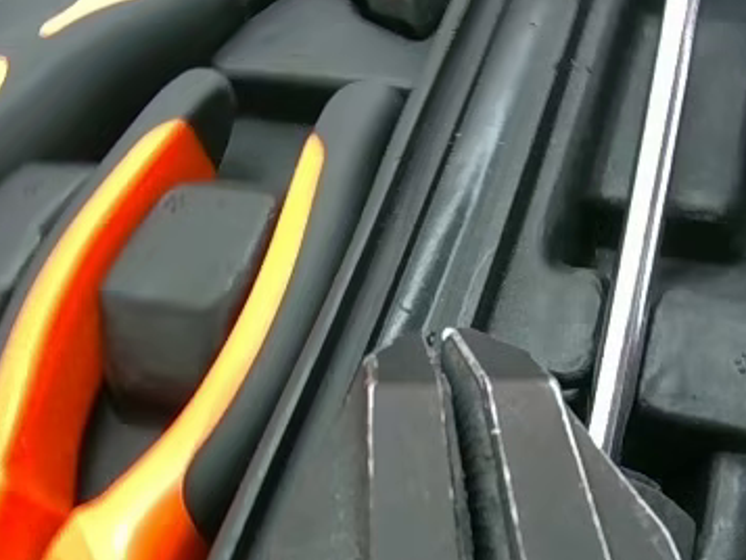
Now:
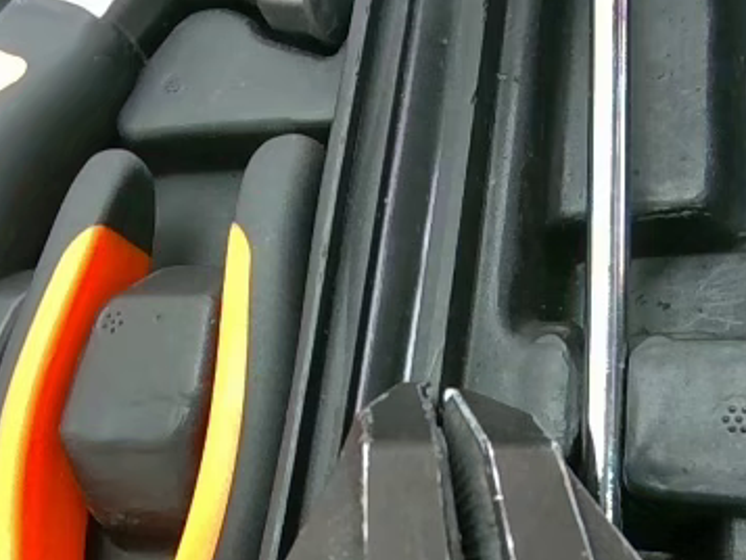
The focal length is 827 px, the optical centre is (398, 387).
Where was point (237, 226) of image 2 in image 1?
[314, 137]
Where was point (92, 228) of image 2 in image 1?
[176, 121]
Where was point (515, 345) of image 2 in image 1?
[552, 274]
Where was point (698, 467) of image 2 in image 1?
[697, 395]
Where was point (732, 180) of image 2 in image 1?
out of view
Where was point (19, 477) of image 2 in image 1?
[54, 313]
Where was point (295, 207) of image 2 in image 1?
[370, 137]
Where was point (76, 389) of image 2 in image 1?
[125, 254]
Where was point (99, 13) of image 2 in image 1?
out of view
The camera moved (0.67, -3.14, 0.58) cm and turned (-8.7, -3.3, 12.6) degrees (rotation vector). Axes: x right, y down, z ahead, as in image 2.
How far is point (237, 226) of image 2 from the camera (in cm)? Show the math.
Same point in image 1: (314, 137)
Lens distortion: small
Without the rotation = (314, 137) rotated by (8.7, 3.3, -12.6) degrees = (289, 16)
Shift in y = 16 - 226 = -210 px
Pixels from centre = 16 - 387 = -371 px
Depth = (focal length · move down - pixels from centre · move ahead) / shift = (827 · (-3.14) - (-371) · 0.58) / (-210) = (-2596.78 - (-215.18)) / (-210) = -2381.6 / (-210) = 11.3 cm
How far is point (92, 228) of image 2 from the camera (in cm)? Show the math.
Same point in image 1: (176, 121)
Lens distortion: small
Without the rotation = (176, 121) rotated by (8.7, 3.3, -12.6) degrees = (146, 35)
Shift in y = 35 - 228 = -193 px
Pixels from centre = 35 - 387 = -352 px
Depth = (focal length · move down - pixels from centre · move ahead) / shift = (827 · (-3.14) - (-352) · 0.58) / (-193) = (-2596.78 - (-204.16)) / (-193) = -2392.62 / (-193) = 12.4 cm
